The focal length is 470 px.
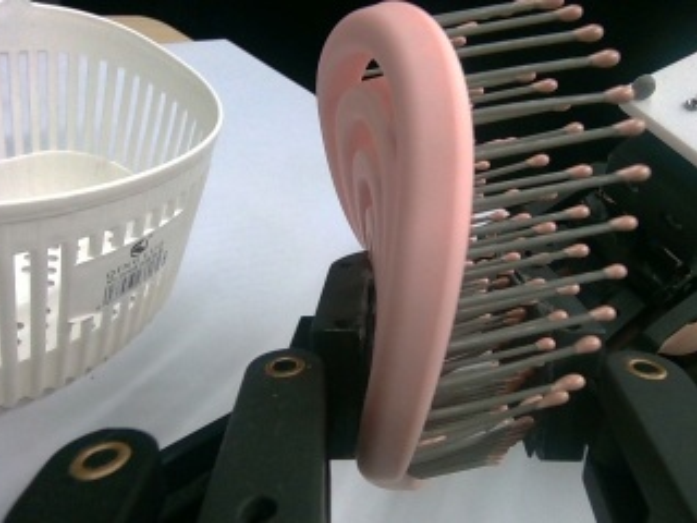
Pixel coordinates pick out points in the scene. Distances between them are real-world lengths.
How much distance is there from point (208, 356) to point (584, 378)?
195 millimetres

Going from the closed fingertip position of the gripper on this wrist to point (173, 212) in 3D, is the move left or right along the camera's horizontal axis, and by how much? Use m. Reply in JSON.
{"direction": "left", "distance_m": 0.085}

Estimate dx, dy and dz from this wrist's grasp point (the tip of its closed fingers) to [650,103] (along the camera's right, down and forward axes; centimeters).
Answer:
(6.7, -5.4, 1.7)

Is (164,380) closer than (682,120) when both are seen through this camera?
No

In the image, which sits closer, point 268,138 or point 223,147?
point 223,147

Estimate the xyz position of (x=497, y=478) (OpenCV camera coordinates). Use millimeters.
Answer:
(78, 114, 240)

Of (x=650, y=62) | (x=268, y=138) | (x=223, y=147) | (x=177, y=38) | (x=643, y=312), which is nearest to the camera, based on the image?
(x=643, y=312)

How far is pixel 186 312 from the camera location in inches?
9.83

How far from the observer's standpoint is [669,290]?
0.508 ft

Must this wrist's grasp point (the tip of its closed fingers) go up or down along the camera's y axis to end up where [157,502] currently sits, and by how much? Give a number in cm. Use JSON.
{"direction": "down", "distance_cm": 2.2}

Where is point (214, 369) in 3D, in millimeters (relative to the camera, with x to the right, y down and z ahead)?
(-63, 51, 231)

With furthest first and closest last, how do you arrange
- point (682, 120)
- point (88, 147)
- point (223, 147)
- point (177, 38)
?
point (177, 38) > point (223, 147) > point (88, 147) > point (682, 120)

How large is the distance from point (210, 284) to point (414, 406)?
223 millimetres

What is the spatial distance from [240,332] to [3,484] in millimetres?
109

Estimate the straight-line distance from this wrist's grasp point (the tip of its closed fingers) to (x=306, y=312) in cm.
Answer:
17.5

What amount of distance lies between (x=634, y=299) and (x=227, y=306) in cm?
19.7

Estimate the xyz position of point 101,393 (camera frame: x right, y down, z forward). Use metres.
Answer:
(-0.101, 0.054, 0.204)

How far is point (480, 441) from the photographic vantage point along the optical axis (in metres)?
0.081

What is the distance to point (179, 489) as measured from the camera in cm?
6.5

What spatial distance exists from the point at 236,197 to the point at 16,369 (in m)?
0.191

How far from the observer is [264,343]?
25.2 cm

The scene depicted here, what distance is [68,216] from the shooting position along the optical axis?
138 mm

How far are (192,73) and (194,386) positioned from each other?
0.141m

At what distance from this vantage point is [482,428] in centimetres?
8.0

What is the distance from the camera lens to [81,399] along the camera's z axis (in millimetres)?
200

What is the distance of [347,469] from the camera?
0.216m

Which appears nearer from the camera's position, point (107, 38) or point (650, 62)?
point (107, 38)
